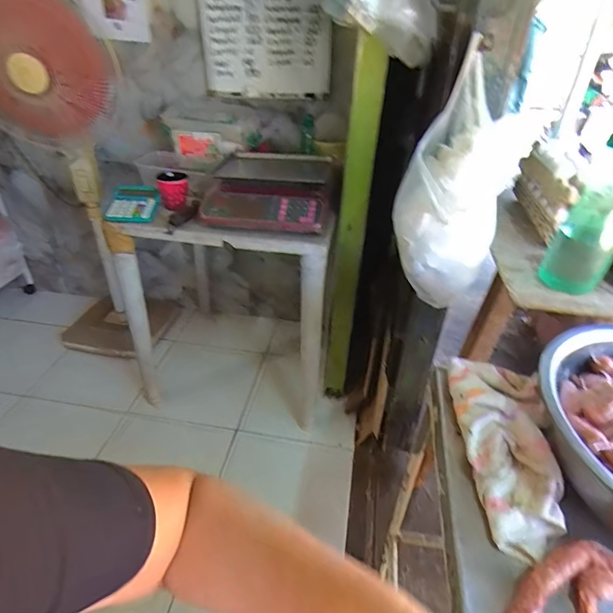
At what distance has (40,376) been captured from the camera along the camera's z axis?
1660mm

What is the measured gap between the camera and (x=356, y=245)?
119.4 centimetres

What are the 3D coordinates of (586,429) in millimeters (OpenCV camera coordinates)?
(334, 147, 501)

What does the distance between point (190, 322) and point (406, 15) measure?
1339 mm

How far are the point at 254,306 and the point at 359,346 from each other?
580 mm

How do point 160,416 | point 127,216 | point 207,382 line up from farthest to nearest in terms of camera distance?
point 207,382
point 160,416
point 127,216

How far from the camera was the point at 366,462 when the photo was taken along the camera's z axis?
1.339 metres

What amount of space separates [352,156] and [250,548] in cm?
92.5

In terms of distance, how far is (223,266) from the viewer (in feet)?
5.525

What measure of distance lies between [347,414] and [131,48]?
1.387 metres

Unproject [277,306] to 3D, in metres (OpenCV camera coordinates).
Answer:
(-0.123, -0.001, 1.793)

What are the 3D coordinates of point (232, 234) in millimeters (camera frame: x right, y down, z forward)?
(-181, -178, 1028)

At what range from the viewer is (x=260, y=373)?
164.2 centimetres

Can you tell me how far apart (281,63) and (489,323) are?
1001 mm

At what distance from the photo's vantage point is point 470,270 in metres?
0.784

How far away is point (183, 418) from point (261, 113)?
1.040m

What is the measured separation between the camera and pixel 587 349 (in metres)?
0.634

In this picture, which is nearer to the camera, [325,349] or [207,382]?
[325,349]

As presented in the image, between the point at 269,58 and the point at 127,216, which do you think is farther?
the point at 269,58

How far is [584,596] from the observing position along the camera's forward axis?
1.437ft

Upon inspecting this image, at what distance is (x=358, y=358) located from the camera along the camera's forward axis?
1.424 meters

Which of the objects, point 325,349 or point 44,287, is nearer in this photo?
point 325,349

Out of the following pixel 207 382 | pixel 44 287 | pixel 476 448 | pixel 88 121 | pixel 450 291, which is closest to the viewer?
pixel 476 448
